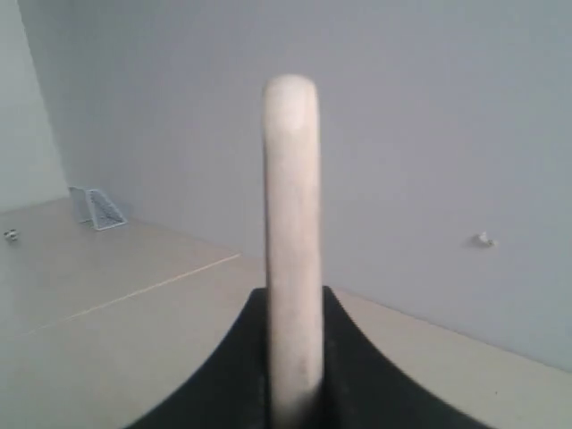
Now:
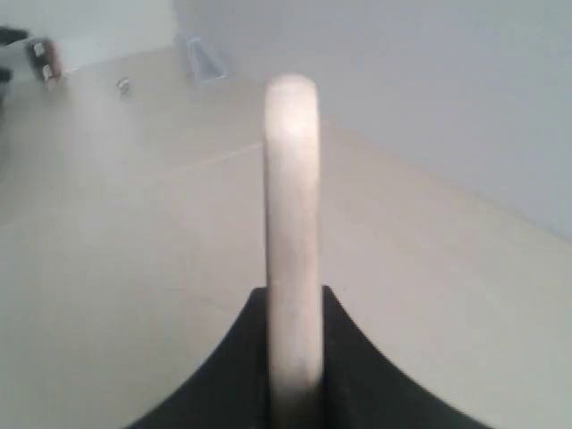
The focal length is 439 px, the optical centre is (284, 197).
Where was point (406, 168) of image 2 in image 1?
hidden
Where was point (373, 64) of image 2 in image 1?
hidden
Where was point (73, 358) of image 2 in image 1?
out of view
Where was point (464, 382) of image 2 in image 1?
out of view
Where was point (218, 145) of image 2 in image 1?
[124, 288]
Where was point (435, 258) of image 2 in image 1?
hidden
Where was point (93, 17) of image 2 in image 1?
out of view
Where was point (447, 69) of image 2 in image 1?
[337, 202]
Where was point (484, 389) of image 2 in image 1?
out of view
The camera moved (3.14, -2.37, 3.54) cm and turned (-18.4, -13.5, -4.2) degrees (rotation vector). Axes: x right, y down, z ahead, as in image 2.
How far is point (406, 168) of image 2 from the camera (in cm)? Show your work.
Match in image 1: hidden, so can't triangulate
Estimated depth: about 65.7 cm
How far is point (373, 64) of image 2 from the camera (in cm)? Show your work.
Match in image 1: hidden, so can't triangulate
Estimated depth: about 68.6 cm
